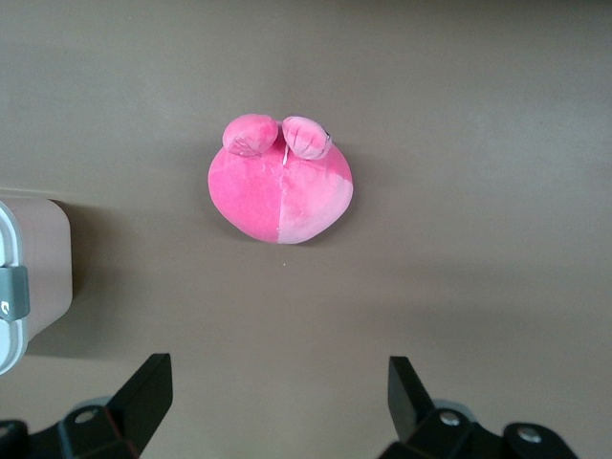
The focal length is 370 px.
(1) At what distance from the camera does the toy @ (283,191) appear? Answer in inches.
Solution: Its depth is about 16.4 inches.
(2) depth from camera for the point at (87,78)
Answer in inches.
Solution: Estimated at 21.0 inches.
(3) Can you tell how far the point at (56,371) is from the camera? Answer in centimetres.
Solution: Around 61.1 centimetres.
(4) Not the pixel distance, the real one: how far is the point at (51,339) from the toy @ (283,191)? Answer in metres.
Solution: roughly 0.490 metres
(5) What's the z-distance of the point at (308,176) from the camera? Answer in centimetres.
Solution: 42.3 centimetres, roughly.
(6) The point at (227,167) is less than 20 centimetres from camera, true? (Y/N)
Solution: N
